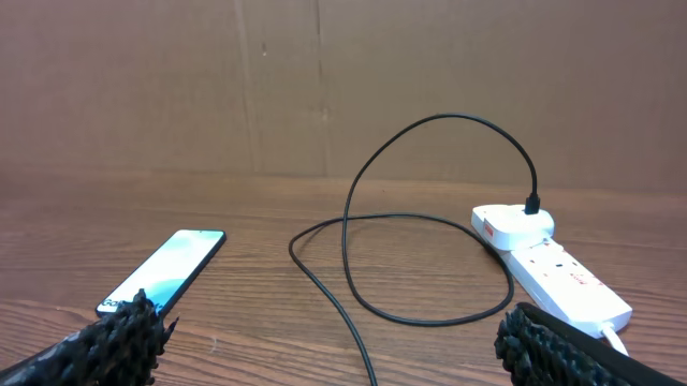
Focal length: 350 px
Give the straight-line distance between the phone located at [165, 273] and the tool tip.
Options: 37 cm | 71 cm | 137 cm
Answer: 37 cm
